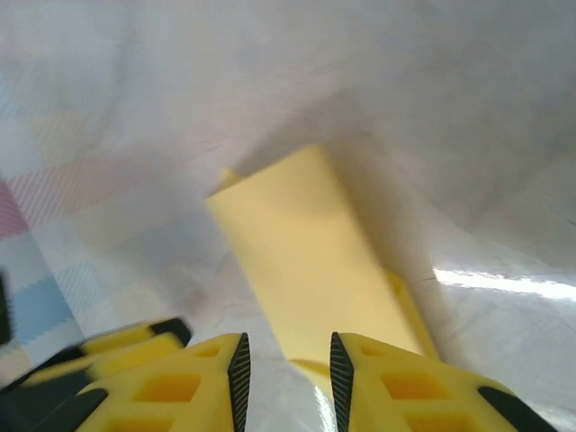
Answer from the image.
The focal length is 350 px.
Which is at less depth: the point at (243,34) or the point at (59,127)? the point at (243,34)
I'd like the distance from the camera to the point at (545,41). 7.7 cm
What's the camera depth reading for the point at (136,335)? 21.3 cm
